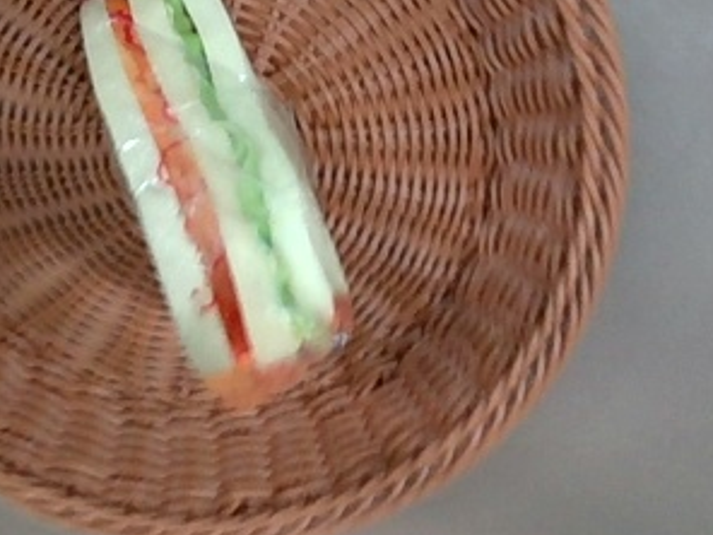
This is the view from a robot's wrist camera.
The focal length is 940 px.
Could you estimate how far the sandwich at (213, 191) is from the camera in inches? -> About 10.9 inches
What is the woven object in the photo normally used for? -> It is normally used for holding or carrying things such as food.
Tell me: pixel (193, 242) or pixel (690, 189), which is nearer the camera? -> Pixel (193, 242)
Given pixel (217, 34) and pixel (579, 425), return the one farther from the camera. -> Pixel (579, 425)
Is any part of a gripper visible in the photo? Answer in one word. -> No
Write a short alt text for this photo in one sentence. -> A wrapped sandwich with red and green fillings lies in a round brown wicker basket on a grey surface.
